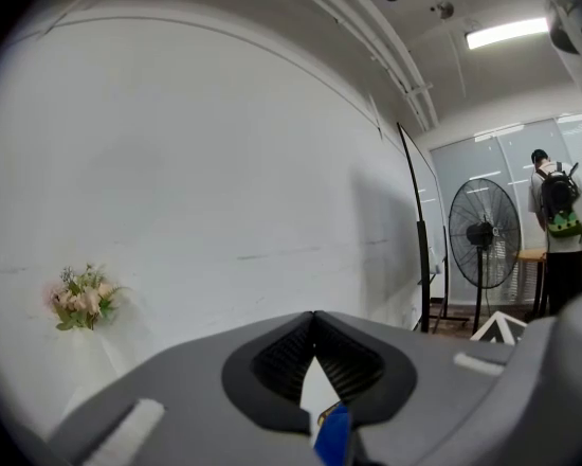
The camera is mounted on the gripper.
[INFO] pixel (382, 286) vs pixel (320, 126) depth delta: 6.2 in
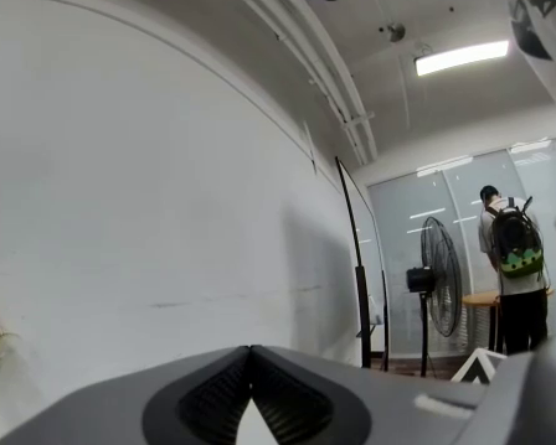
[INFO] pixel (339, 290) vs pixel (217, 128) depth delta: 27.8 in
